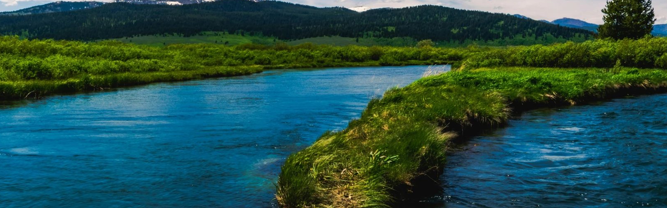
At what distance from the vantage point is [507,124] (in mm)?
24126

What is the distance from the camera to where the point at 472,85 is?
33.3 m

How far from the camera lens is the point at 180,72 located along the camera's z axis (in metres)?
70.3

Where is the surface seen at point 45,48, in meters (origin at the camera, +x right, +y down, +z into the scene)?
(-35.42, -6.86, 75.74)

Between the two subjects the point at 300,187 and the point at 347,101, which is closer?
the point at 300,187

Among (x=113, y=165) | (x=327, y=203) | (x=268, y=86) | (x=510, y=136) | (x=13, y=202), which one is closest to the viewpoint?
(x=327, y=203)

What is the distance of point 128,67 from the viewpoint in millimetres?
72308

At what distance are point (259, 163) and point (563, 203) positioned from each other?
8.25 m

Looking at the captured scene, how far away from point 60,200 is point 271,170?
5129mm

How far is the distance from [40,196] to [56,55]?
2509 inches

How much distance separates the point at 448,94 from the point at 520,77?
14.7m

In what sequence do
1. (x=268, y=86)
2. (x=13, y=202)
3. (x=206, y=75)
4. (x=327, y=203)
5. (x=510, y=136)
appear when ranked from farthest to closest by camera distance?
(x=206, y=75) > (x=268, y=86) > (x=510, y=136) > (x=13, y=202) > (x=327, y=203)

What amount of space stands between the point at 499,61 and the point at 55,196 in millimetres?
55219

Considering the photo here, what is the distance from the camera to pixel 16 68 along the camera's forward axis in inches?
2103

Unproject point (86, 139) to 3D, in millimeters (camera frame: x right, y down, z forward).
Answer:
(-8390, 1194, 21050)

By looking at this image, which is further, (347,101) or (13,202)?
(347,101)

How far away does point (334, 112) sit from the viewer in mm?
30892

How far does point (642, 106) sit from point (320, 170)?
25.0 meters

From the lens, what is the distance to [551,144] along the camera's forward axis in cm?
1902

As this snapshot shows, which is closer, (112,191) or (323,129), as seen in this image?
(112,191)

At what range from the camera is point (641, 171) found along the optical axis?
1483 cm

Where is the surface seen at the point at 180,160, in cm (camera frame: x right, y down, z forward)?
(-426, 156, 1723)

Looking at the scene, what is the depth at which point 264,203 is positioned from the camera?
12121mm
